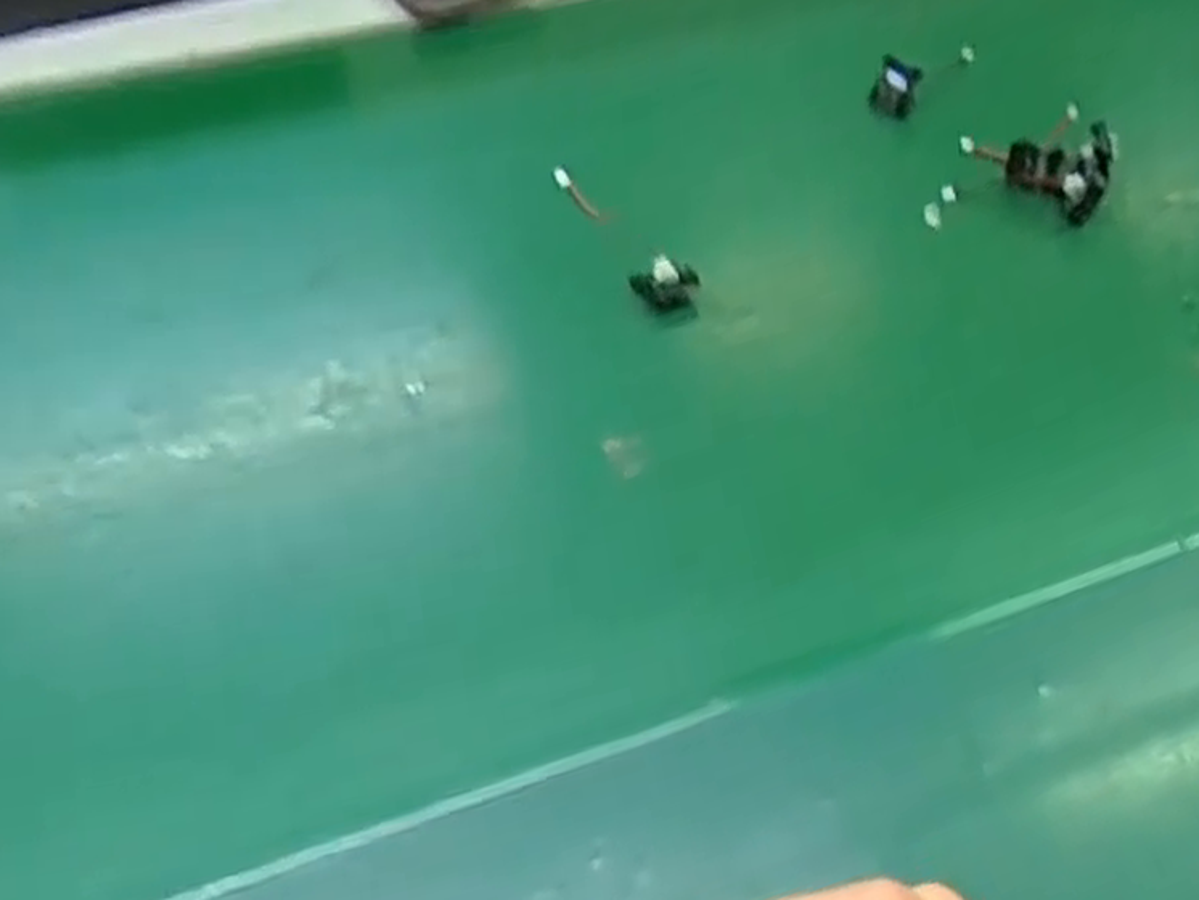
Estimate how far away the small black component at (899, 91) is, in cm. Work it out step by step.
Endpoints: (902, 60), (883, 114)
Actual span ≈ 2.7 cm
Apparent span = √((902 - 883)² + (114 - 60)²) = 57 px
Focal length ≈ 1230 px
Distance from the camera = focal length × actual span / apparent span = 1230 × 2.7 / 57 = 58.3 cm
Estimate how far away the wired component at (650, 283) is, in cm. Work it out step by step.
Endpoints: (551, 173), (699, 288)
Actual span ≈ 7.5 cm
Apparent span = √((699 - 551)² + (288 - 173)²) = 187 px
Distance from the camera = focal length × actual span / apparent span = 1230 × 7.5 / 187 = 49.3 cm
